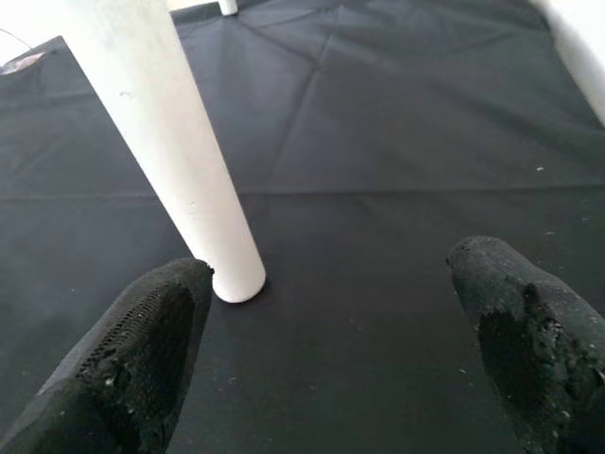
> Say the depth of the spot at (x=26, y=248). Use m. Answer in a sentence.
Its depth is about 0.299 m.
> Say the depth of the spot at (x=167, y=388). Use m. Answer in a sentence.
Its depth is about 0.071 m.
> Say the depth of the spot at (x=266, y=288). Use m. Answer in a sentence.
Its depth is about 0.233 m.
